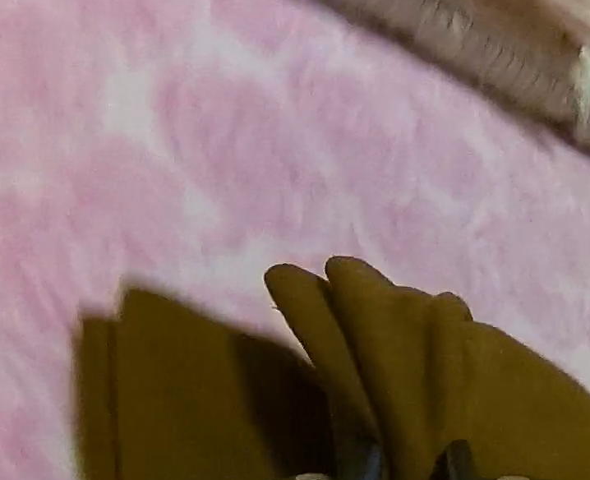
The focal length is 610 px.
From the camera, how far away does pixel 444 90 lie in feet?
2.028

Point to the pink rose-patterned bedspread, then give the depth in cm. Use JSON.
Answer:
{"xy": [24, 127], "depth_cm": 26.4}

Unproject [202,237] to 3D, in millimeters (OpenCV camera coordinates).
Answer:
(-44, -1, 286)

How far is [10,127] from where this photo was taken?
0.849ft

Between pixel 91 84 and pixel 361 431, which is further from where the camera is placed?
pixel 91 84

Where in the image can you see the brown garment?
(500, 390)

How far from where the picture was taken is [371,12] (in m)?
0.584

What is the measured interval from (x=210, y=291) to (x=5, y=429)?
0.114 meters

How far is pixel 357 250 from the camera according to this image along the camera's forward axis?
0.352 m

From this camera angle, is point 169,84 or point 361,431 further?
point 169,84

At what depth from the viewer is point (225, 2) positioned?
459 millimetres

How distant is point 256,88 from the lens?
1.322ft

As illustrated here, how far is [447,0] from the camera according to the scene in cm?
58.4

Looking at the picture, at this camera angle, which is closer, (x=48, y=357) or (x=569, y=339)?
(x=48, y=357)

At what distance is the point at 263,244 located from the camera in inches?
12.08

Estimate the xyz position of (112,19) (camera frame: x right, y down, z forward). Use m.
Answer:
(-0.119, -0.139, 0.359)

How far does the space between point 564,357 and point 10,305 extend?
368mm

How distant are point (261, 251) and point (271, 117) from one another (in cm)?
12.1

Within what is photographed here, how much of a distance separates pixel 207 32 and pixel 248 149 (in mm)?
117
